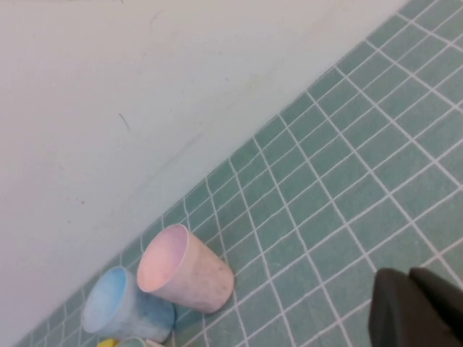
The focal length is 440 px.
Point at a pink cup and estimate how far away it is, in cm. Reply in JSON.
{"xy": [184, 270], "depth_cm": 41.5}
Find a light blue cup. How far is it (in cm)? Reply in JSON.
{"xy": [124, 306], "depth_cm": 45.1}
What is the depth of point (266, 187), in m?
0.513
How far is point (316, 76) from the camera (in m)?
0.569
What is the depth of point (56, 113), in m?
0.546
